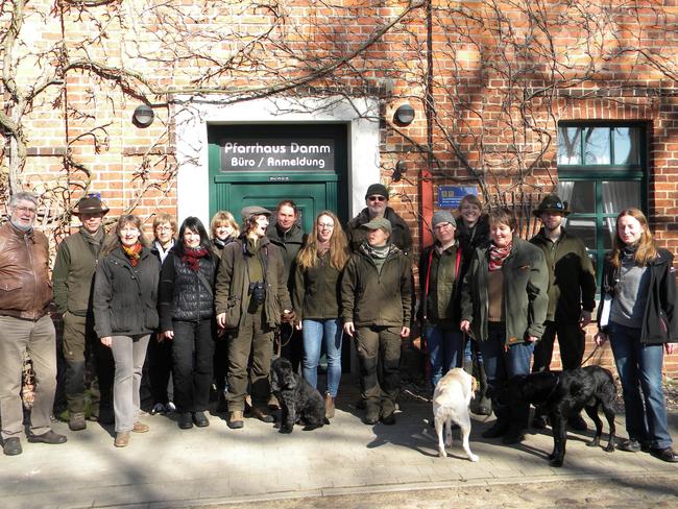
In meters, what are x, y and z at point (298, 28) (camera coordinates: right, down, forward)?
(-0.44, -2.49, 7.92)

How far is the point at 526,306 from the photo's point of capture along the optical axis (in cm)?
587

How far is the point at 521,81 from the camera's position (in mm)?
8133

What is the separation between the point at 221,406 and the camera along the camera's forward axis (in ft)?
22.9

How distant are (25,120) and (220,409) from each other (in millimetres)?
3676

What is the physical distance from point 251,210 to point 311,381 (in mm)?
1678

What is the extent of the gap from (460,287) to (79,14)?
16.2ft

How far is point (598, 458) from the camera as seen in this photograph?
5574 mm

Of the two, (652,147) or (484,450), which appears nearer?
(484,450)

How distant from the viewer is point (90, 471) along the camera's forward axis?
5.40 metres

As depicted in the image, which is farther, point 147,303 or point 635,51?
point 635,51

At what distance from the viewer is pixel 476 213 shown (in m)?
6.91

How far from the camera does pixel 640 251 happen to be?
5535 mm

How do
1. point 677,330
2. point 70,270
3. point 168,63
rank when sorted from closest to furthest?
point 677,330
point 70,270
point 168,63

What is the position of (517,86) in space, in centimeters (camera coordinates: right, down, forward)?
(202, -191, 814)

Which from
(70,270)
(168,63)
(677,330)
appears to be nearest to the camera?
(677,330)

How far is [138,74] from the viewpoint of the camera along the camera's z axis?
7.65 m

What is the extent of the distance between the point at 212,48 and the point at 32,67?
188 centimetres

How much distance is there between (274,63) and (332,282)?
109 inches

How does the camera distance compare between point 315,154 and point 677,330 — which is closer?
point 677,330

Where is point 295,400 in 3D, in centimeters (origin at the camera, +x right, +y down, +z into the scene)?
(-37, 125, 620)

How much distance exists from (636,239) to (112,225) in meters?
5.16

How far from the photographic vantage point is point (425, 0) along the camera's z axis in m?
8.03
